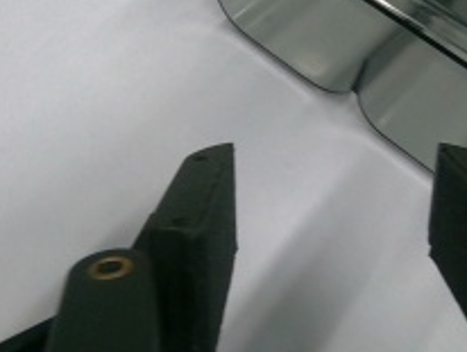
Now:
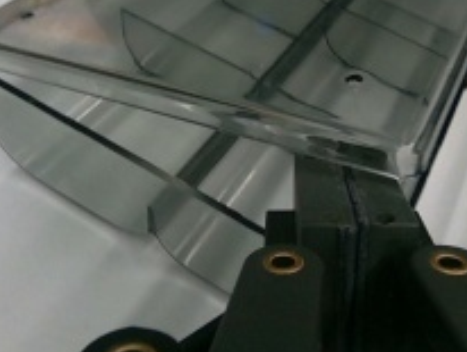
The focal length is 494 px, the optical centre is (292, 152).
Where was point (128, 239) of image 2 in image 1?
[322, 98]
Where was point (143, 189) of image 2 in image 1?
[363, 39]
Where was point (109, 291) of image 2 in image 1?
[306, 139]
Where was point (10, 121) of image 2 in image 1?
out of view
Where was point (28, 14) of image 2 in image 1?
out of view
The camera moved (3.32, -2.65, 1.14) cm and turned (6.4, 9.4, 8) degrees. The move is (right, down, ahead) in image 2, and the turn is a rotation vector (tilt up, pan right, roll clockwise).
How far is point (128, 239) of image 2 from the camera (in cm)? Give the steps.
Match in image 1: (322, 98)
Lens distortion: small
With the camera's turn undone = (322, 98) rotated by (-6.4, -9.4, -8) degrees = (237, 155)
Disparity in x = 237 − 128 = 109 px
Pixels from centre = 237 − 292 = -55 px
Depth = (focal length × move right − pixels from centre × move ahead) ÷ disparity = (494 × 3.32 − (-55) × 1.14) ÷ 109 = (1640.08 − (-62.7)) ÷ 109 = 1702.78 ÷ 109 = 15.6 cm
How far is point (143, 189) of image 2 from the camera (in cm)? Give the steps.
Match in image 1: (363, 39)
Lens distortion: small
With the camera's turn undone = (363, 39) rotated by (-6.4, -9.4, -8) degrees = (269, 94)
Disparity in x = 269 − 143 = 126 px
Pixels from centre = 269 − 292 = -23 px
Depth = (focal length × move right − pixels from centre × move ahead) ÷ disparity = (494 × 3.32 − (-23) × 1.14) ÷ 126 = (1640.08 − (-26.22)) ÷ 126 = 1666.3 ÷ 126 = 13.2 cm
